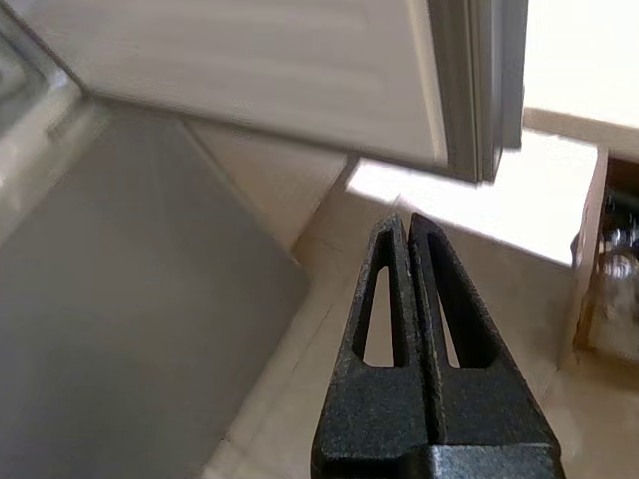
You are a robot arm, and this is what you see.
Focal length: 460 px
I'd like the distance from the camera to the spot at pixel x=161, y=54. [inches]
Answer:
The depth is 18.8 inches.
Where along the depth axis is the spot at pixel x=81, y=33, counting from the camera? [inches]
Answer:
Maybe 20.6 inches.
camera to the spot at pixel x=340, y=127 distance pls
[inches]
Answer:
Depth: 17.1 inches.
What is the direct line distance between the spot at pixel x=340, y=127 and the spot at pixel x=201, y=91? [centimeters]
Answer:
Roughly 16.7 centimeters in a straight line.
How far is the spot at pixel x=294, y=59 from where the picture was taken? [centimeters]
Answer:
37.9 centimeters from the camera.
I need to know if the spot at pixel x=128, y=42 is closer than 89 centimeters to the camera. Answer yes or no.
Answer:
yes
